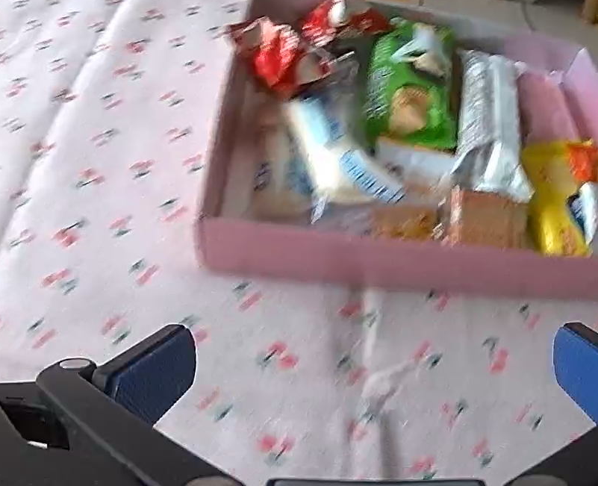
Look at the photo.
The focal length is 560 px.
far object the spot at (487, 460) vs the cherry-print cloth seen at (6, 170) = the cherry-print cloth seen at (6, 170)
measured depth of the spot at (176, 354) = 12.6 centimetres
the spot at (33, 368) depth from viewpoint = 24.1 centimetres
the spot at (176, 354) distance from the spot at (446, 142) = 22.9 centimetres
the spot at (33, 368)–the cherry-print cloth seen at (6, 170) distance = 12.7 centimetres
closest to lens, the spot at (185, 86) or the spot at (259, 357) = the spot at (259, 357)
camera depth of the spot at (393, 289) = 28.3 centimetres
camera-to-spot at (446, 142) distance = 30.7 centimetres
